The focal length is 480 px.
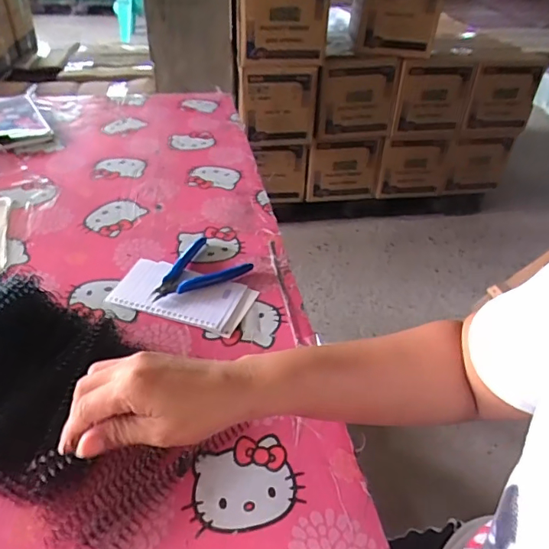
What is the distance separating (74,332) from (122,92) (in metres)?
1.745

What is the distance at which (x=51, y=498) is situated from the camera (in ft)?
1.169

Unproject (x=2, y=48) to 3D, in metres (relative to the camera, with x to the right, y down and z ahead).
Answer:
(-1.165, -0.969, 2.073)

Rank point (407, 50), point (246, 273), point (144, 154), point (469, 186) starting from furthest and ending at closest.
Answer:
point (469, 186)
point (407, 50)
point (144, 154)
point (246, 273)

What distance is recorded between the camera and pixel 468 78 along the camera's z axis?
1891mm

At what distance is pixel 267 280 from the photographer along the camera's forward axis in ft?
1.885

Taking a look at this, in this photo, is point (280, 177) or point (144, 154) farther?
point (280, 177)

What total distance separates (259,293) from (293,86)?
1376 millimetres

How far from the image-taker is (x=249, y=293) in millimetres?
550

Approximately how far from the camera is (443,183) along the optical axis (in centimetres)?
217.8

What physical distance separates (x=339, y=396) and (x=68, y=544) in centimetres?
21.4

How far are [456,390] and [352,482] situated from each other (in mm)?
110

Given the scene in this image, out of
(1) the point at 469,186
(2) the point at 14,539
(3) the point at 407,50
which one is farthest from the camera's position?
(1) the point at 469,186

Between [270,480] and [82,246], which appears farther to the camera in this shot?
[82,246]

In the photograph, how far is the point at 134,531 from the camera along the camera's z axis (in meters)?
0.344

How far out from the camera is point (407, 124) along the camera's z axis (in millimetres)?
1876

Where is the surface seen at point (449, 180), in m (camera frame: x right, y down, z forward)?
(0.789, -0.423, 2.182)

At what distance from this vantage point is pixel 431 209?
224.3 centimetres

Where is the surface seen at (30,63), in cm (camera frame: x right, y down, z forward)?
(-106.8, -92.1, 211.5)

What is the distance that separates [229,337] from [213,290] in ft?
0.233

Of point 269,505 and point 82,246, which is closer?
point 269,505

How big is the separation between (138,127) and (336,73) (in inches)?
42.46

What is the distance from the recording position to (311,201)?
6.983 feet
